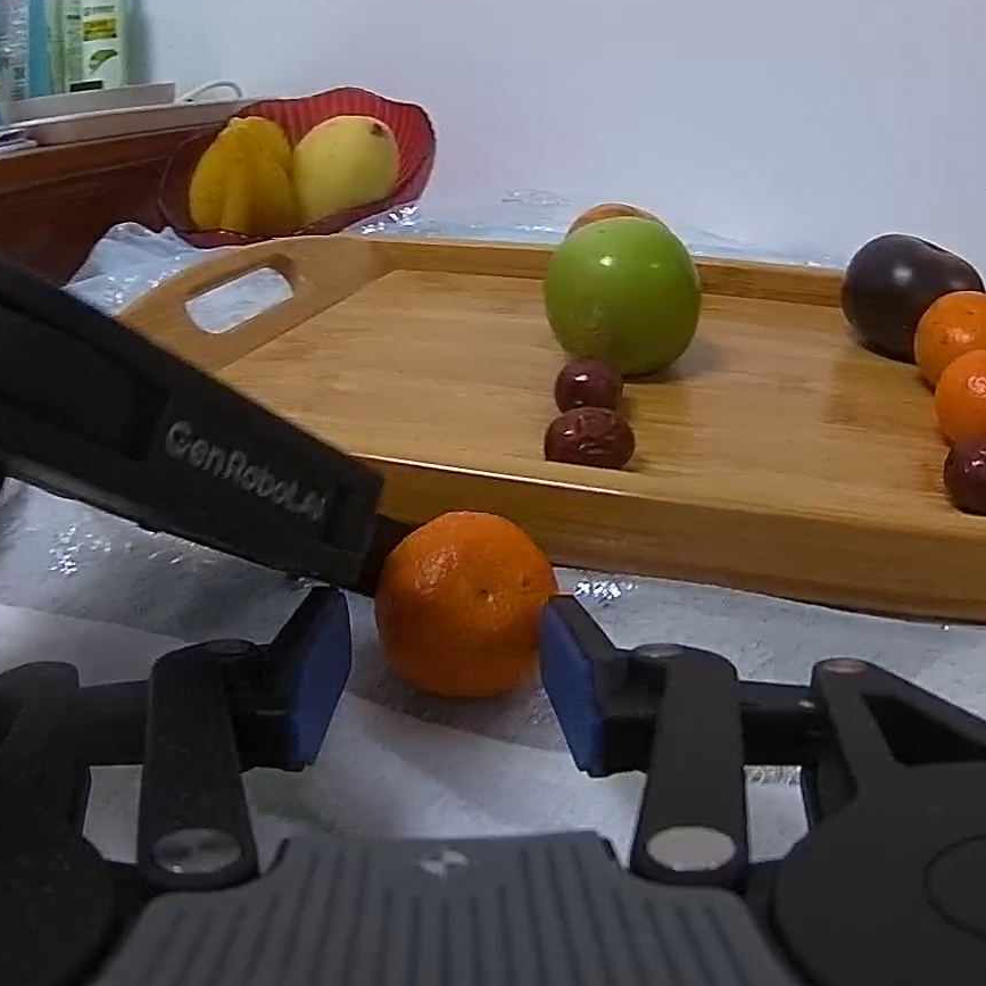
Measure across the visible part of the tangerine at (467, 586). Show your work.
Physical span ≈ 3.3 cm
Edge pixels: (438, 694), (487, 514)
Span in pixels = √((487 − 438)² + (694 − 514)²) = 187 px
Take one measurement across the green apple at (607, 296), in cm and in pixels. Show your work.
Physical span ≈ 5.6 cm
Edge pixels: (545, 296), (701, 296)
Span in pixels = 701 − 545 = 156 px
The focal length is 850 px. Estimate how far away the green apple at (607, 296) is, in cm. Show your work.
Depth = focal length × physical span / span in pixels = 850 × 5.6 / 156 = 30.5 cm
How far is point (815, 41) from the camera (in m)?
0.638
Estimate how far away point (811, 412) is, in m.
0.273
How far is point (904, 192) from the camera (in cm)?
65.0
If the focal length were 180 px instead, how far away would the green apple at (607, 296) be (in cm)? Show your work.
Depth = focal length × physical span / span in pixels = 180 × 5.6 / 156 = 6.5 cm
